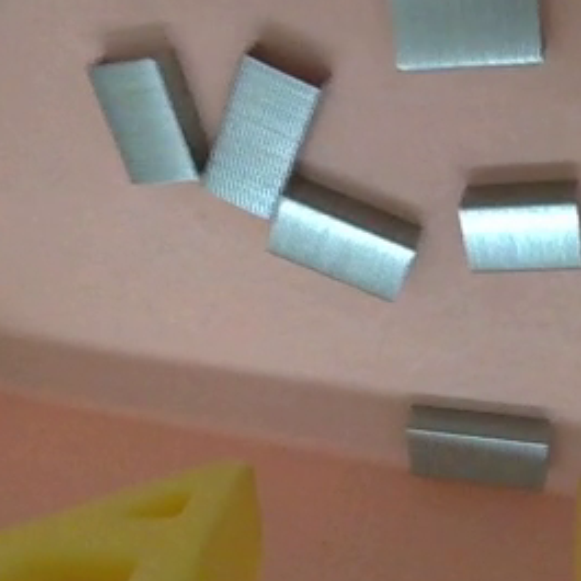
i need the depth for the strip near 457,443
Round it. Close to 6 inches.
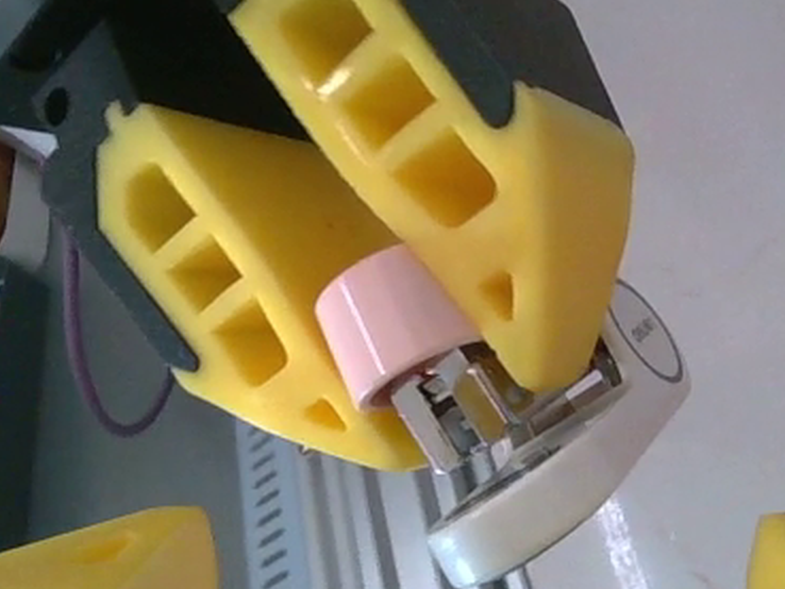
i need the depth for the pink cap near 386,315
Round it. Close to 4 inches.
